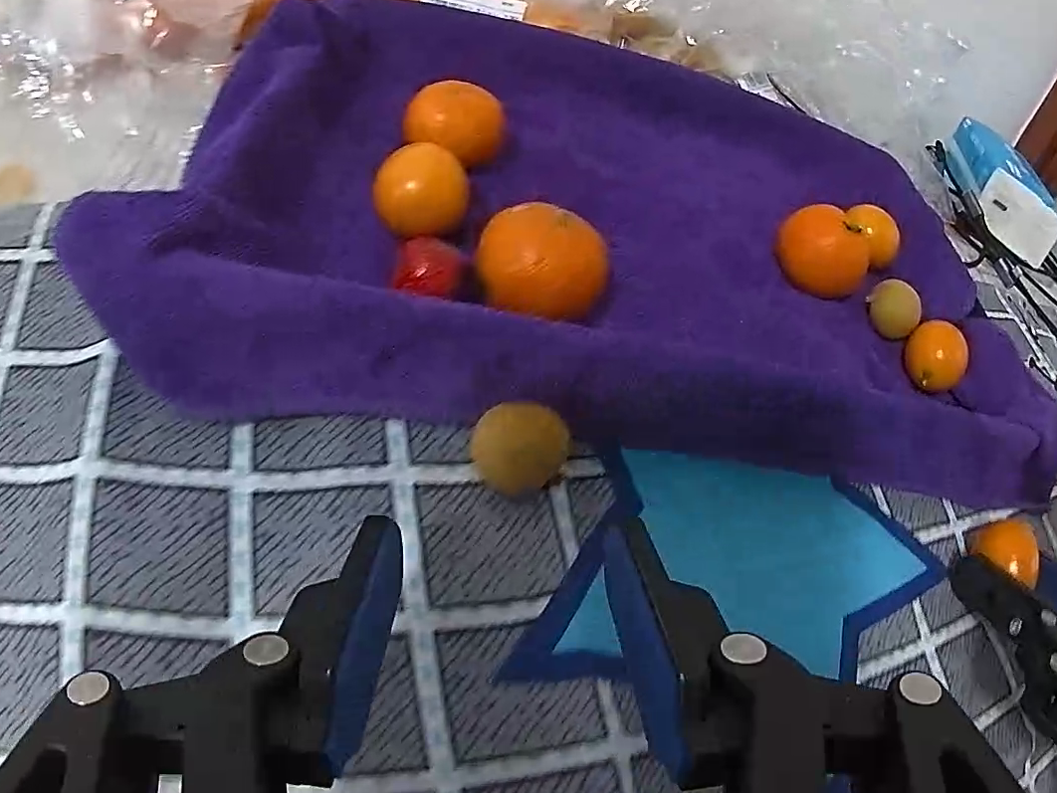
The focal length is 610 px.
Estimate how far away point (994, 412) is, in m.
0.204
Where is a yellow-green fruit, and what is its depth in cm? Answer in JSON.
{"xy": [521, 439], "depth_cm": 15.1}
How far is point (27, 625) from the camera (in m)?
0.106
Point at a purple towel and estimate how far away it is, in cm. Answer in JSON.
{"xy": [244, 295], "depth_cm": 13.2}
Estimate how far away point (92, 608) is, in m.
0.114
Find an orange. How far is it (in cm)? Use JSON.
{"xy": [542, 259], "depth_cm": 17.3}
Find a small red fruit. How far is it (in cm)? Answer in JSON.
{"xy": [432, 268], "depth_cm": 17.3}
